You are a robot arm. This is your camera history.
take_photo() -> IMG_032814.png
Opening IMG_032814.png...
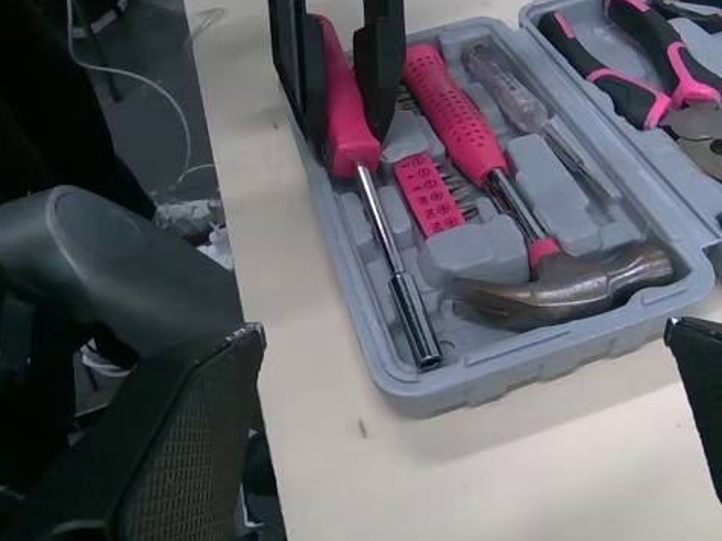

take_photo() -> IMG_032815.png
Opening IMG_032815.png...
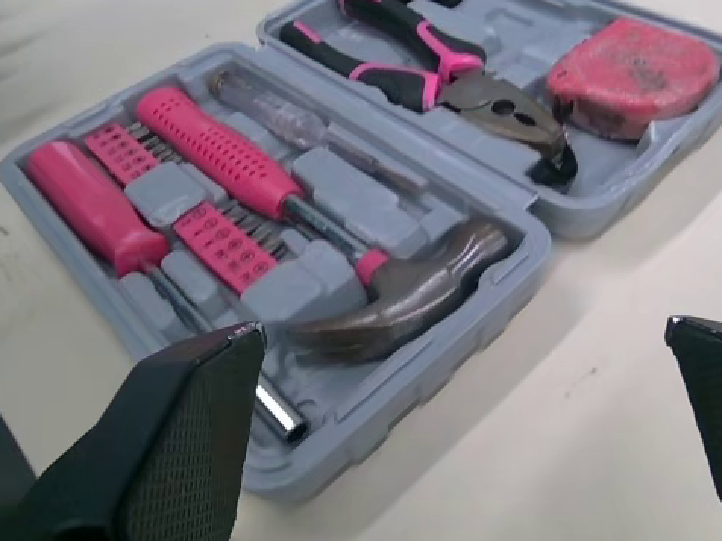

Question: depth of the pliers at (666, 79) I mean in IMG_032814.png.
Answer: 0.264 m

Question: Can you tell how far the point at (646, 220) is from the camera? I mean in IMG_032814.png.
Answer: 0.214 m

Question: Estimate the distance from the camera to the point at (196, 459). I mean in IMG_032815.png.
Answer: 0.073 m

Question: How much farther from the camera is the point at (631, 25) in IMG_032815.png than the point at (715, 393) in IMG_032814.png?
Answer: 0.169 m

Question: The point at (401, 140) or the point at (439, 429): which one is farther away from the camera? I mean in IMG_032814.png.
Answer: the point at (401, 140)

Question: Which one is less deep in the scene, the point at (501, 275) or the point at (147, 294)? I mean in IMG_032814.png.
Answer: the point at (501, 275)

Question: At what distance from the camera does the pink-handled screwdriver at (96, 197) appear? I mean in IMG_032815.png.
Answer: 0.234 m

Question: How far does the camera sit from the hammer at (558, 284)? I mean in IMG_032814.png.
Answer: 0.199 m

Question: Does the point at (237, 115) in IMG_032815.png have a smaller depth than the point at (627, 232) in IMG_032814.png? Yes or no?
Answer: no

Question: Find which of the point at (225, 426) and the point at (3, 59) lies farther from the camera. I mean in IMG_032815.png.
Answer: the point at (3, 59)

